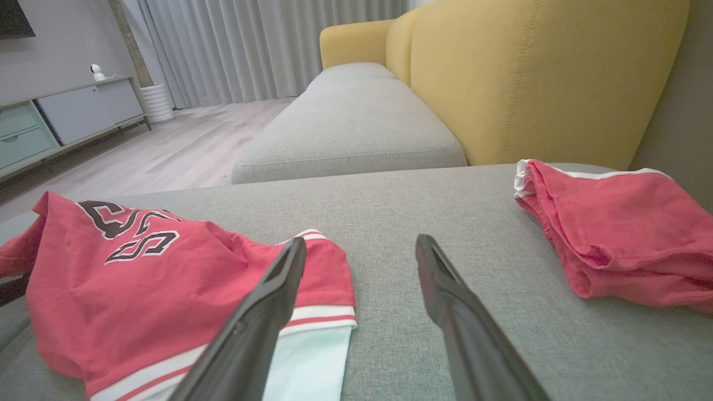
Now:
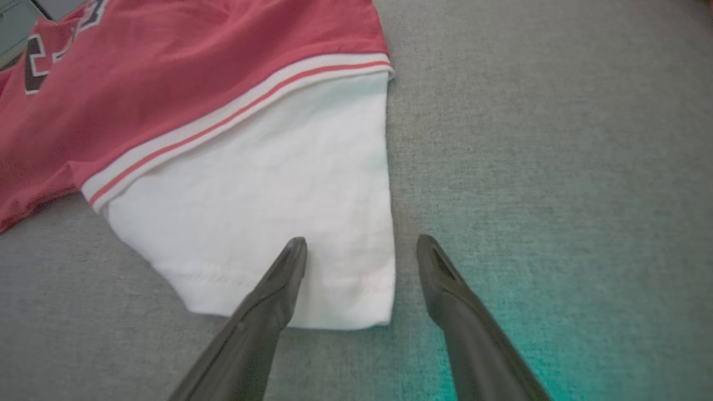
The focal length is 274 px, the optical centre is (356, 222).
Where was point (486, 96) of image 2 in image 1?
[406, 353]
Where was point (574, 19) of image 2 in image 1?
[471, 276]
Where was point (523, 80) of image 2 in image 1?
[432, 339]
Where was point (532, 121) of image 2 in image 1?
[436, 382]
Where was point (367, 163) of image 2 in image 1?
out of view
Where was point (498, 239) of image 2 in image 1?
out of view
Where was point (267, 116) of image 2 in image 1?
hidden
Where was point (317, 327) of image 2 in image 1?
out of view
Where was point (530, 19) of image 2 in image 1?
hidden
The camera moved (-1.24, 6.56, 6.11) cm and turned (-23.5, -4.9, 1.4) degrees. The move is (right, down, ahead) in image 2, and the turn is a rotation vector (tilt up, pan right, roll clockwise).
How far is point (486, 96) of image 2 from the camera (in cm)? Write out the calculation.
In image 1: (406, 353)
Lens distortion: small
Corrected for the turn = (406, 353) rotated by (23.5, 4.9, -1.4) degrees = (426, 232)
Parallax in y = 232 − 96 = 136 px
Pixels from centre = 232 − 222 = 10 px
Depth = (focal length × move down − pixels from centre × move ahead) / parallax = (274 × 6.56 − 10 × 6.11) / 136 = (1797.44 − 61.1) / 136 = 1736.34 / 136 = 12.8 cm
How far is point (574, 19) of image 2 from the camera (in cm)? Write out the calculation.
In image 1: (471, 276)
Lens distortion: too large to triangulate
Depth by eye ≈ 14.5 cm
